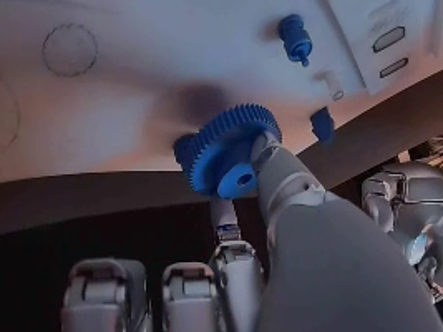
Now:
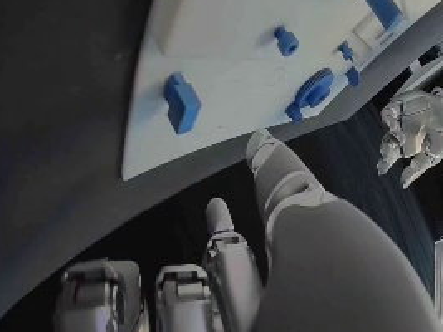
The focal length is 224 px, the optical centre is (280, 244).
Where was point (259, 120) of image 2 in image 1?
[105, 155]
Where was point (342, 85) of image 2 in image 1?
[304, 140]
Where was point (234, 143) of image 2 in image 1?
[86, 185]
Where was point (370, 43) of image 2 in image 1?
[359, 57]
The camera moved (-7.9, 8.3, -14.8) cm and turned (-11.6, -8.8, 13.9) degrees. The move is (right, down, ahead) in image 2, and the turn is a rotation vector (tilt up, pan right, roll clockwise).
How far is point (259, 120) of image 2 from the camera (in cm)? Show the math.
Same point in image 1: (105, 155)
Lens distortion: too large to triangulate
Depth ≈ 27.1 cm
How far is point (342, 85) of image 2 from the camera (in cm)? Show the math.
Same point in image 1: (304, 140)
Lens distortion: too large to triangulate
Depth ≈ 36.0 cm
